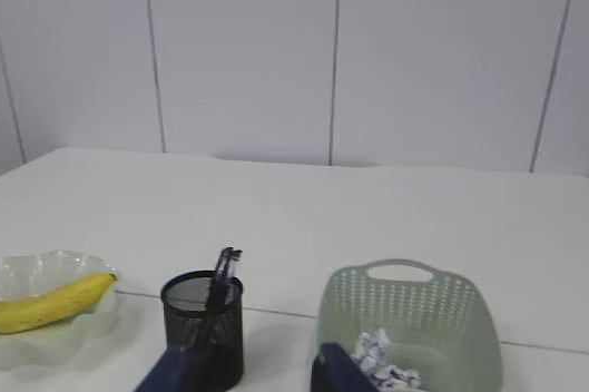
What is the forward (approach-axis) distance from the jaw tips to the pen holder seen at (203, 330)?
~0.339 metres
which way to nudge the arm for the pen holder seen at (203, 330), left or right
left
